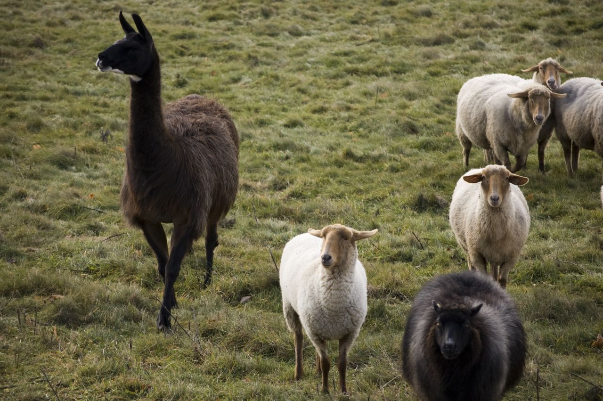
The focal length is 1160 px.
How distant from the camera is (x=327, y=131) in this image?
23766mm

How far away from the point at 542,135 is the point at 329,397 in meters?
12.3

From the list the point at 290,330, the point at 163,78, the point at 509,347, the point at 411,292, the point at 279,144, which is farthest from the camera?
the point at 163,78

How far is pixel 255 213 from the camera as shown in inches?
678

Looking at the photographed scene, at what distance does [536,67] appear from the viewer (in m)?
21.6

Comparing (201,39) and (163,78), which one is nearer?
(163,78)

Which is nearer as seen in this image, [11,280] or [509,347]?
[509,347]

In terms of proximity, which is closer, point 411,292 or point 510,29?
point 411,292

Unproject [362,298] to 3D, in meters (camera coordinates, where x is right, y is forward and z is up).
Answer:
(0.50, 9.52, -0.81)

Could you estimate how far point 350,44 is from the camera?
3362cm

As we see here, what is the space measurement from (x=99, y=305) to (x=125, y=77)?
19169 millimetres

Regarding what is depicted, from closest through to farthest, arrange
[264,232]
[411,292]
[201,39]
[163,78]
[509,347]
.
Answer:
1. [509,347]
2. [411,292]
3. [264,232]
4. [163,78]
5. [201,39]

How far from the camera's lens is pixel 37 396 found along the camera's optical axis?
8719mm

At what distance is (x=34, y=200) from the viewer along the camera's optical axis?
16.5 m

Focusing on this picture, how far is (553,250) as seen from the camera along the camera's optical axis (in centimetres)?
1444

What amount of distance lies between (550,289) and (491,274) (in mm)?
660

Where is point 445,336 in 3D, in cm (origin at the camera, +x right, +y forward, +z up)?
(98, 789, -92)

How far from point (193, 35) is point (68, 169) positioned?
652 inches

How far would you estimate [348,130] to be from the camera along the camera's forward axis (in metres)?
23.9

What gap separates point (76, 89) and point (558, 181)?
41.6ft

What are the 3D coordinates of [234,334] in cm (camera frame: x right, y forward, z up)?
(-62, 1085, -126)

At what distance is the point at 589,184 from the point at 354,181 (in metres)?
3.84

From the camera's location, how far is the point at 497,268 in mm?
12852
